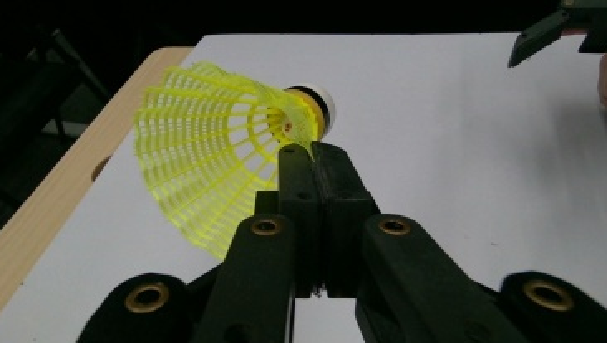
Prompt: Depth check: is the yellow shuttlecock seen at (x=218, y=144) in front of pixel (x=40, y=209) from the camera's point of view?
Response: Yes

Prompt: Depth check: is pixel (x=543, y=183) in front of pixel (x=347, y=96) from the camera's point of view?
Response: Yes

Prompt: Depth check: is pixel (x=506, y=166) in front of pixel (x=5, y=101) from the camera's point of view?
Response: Yes

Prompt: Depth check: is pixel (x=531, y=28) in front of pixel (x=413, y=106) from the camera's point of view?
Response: Yes

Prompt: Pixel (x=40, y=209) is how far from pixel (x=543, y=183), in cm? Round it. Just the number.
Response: 50

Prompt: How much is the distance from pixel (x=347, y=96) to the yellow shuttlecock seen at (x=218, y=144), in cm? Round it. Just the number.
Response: 26

